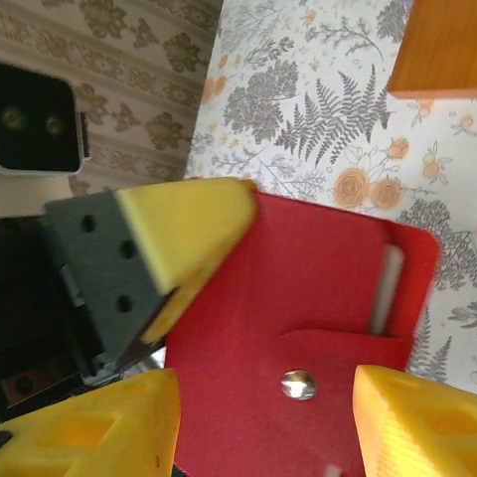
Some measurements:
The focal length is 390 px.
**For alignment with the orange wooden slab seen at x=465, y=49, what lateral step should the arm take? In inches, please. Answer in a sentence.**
With respect to the gripper tips, the lateral displacement of the orange wooden slab seen at x=465, y=49 is 5.9 inches right.

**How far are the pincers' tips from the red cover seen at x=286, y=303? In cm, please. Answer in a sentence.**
The distance separating the red cover seen at x=286, y=303 from the fingertips is 3.4 centimetres.

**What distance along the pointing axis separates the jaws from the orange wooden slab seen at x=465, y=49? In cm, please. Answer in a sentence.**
The along-axis distance from the fingertips to the orange wooden slab seen at x=465, y=49 works out to 24.2 centimetres.

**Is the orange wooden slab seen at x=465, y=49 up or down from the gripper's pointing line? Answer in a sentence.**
In gripper coordinates, the vertical direction toward the orange wooden slab seen at x=465, y=49 is up.

